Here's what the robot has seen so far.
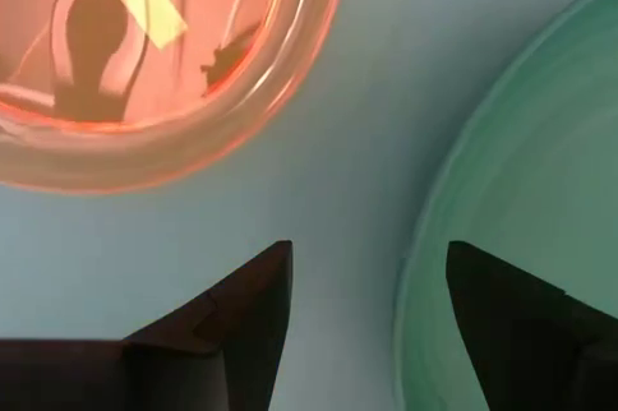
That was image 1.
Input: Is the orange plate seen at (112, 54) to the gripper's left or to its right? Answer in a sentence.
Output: For alignment with the orange plate seen at (112, 54), the direction of travel is left.
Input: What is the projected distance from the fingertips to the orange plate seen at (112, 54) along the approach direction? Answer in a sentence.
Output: The approach-axis offset between the TCP and the orange plate seen at (112, 54) is 4.2 cm.
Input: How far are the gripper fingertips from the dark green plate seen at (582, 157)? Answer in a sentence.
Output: The dark green plate seen at (582, 157) lies roughly 11.8 cm from the fingertips.
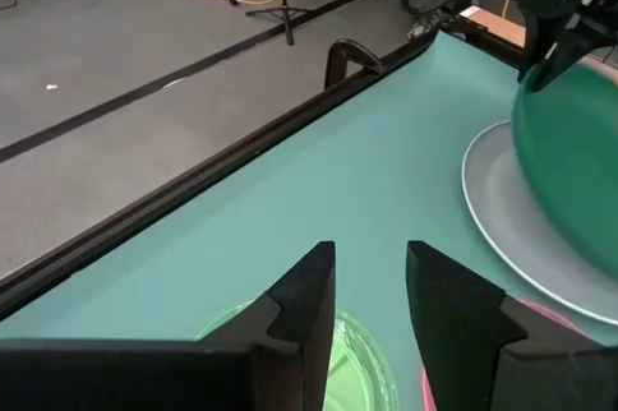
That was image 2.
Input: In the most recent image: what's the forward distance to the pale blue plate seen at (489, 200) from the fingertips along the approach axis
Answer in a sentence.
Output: The remaining forward travel before the fingers are even with the pale blue plate seen at (489, 200) is 29.0 cm.
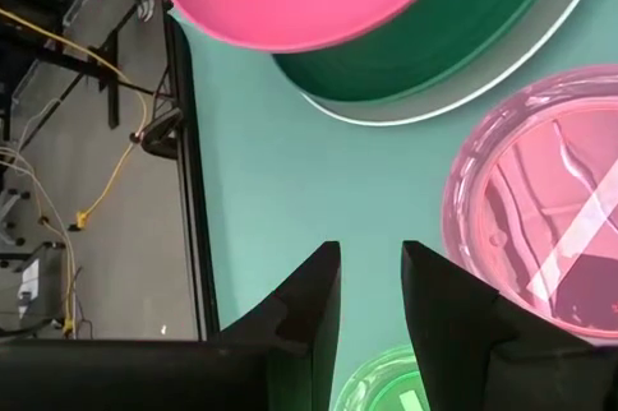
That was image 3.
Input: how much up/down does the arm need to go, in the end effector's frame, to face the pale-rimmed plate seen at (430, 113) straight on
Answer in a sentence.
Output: To bring the jaws onto the pale-rimmed plate seen at (430, 113) vertically in the wrist view, the gripper should travel 0.8 cm up.
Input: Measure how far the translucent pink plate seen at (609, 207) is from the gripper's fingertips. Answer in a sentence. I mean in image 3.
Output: From the end effector fingertips to the translucent pink plate seen at (609, 207) it is 16.9 cm.
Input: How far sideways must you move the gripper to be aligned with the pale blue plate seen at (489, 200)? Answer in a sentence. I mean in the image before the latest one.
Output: The sideways correction needed to align the end effector with the pale blue plate seen at (489, 200) is 14.9 cm to the right.
